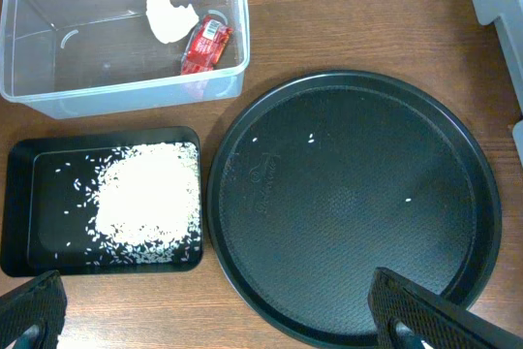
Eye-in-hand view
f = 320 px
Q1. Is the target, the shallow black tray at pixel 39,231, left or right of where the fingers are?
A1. Left

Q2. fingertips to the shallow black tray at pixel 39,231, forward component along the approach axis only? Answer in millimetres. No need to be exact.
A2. 297 millimeters

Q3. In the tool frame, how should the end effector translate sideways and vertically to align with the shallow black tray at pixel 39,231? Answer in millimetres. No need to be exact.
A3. Left by 260 millimeters, down by 198 millimeters

